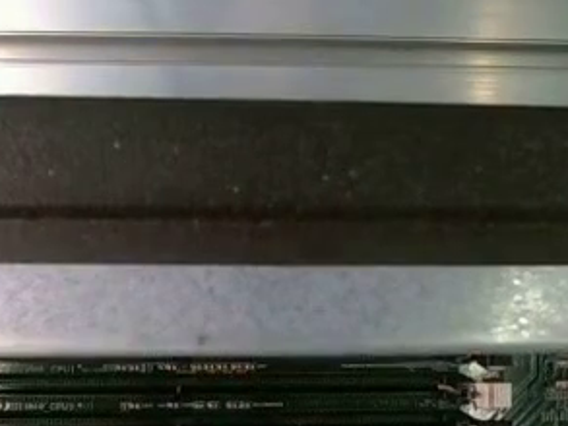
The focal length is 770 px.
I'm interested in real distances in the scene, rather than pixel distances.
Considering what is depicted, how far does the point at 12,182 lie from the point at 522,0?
233 millimetres

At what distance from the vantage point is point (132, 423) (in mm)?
200

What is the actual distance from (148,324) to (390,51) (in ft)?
0.688

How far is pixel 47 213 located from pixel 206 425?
6.23 inches

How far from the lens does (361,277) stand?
0.189ft

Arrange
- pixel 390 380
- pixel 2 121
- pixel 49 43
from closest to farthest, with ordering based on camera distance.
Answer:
pixel 2 121
pixel 390 380
pixel 49 43

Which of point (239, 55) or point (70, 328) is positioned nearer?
point (70, 328)

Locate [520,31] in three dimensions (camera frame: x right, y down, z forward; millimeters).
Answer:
(76, -58, 255)

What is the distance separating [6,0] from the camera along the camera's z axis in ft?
0.777

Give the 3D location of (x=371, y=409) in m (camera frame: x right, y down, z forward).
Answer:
(0.023, 0.053, 0.207)

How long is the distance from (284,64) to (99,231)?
199 millimetres

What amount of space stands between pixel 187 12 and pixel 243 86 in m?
0.029

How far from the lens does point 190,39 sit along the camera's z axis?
0.805 feet

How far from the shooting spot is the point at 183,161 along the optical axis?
0.181ft

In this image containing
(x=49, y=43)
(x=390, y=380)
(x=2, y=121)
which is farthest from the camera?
(x=49, y=43)

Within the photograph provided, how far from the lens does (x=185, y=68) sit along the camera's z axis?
245mm

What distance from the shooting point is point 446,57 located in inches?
9.98

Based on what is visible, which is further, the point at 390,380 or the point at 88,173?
the point at 390,380

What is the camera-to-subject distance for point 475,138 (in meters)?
0.060

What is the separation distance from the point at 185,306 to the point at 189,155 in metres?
0.011

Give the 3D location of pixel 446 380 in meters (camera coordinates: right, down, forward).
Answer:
(0.043, 0.045, 0.204)

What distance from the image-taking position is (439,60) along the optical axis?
0.831ft

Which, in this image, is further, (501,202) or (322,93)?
(322,93)
